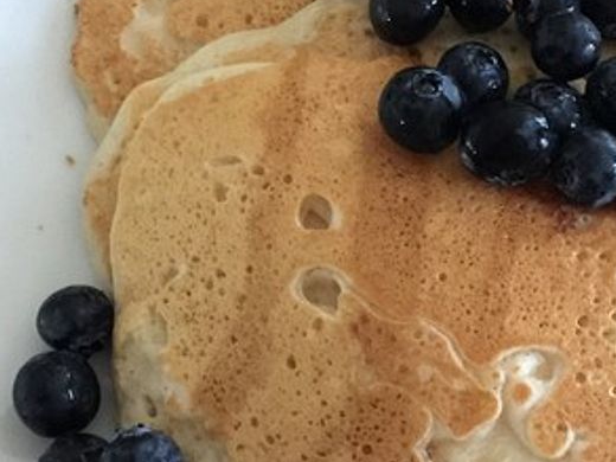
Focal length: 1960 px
- sensor-to-blueberry seen at (507, 143) distance: 35.3 centimetres
- viewer distance to point (230, 177): 36.9 centimetres
- d(point (222, 153), the blueberry seen at (507, 143)): 5.6 centimetres
- camera-to-point (222, 153) distance: 37.0 centimetres
- point (461, 134) depth value: 36.2 centimetres
